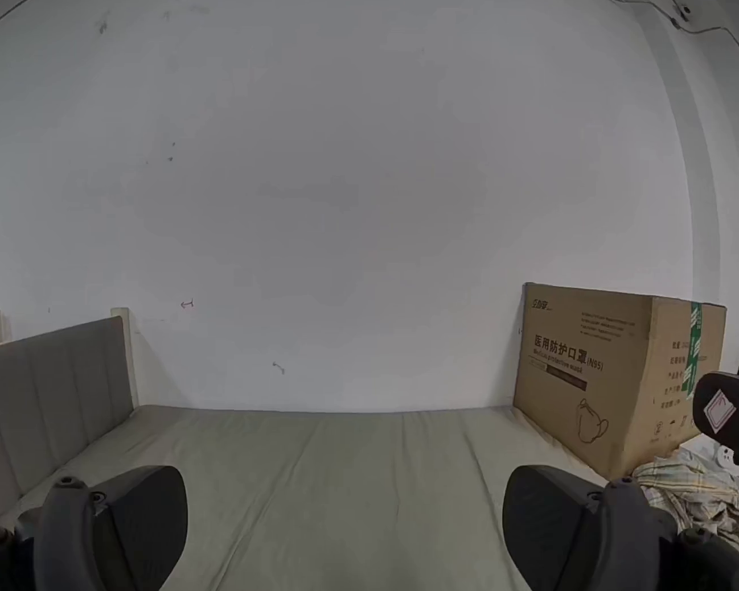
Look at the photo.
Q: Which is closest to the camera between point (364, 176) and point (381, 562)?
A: point (381, 562)
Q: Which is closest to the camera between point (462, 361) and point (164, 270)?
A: point (164, 270)
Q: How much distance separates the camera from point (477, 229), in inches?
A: around 45.4 in
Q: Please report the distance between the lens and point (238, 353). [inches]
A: around 41.7 in
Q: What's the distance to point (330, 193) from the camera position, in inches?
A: around 42.4 in
